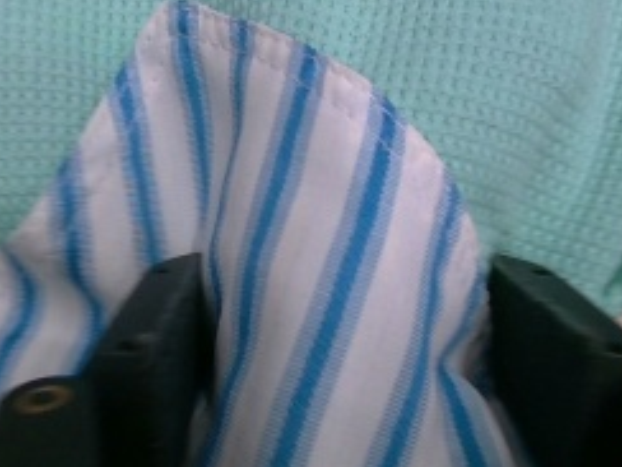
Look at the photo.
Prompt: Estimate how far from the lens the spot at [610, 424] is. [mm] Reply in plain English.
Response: It's roughly 67 mm from the lens.

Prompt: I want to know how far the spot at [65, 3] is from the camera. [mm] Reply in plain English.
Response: 97 mm, roughly.

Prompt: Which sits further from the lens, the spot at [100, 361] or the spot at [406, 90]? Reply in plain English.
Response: Farther: the spot at [406, 90]

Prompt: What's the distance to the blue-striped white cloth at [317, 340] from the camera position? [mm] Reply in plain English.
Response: That's 78 mm.

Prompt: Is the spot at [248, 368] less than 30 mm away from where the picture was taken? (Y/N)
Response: N

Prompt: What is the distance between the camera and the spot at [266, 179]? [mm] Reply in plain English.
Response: Depth: 85 mm.

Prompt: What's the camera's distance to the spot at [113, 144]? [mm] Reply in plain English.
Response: It's roughly 91 mm from the lens.

